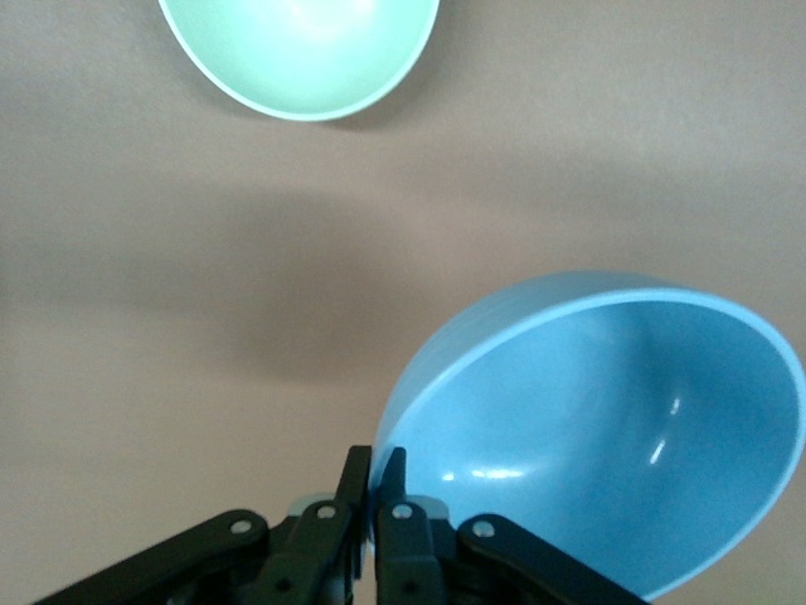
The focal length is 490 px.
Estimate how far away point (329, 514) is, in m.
0.117
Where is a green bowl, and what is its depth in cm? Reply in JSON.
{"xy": [297, 59], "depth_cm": 27.5}
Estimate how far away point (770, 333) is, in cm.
12.7
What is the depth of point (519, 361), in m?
0.184
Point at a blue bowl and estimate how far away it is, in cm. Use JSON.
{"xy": [620, 412], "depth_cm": 18.7}
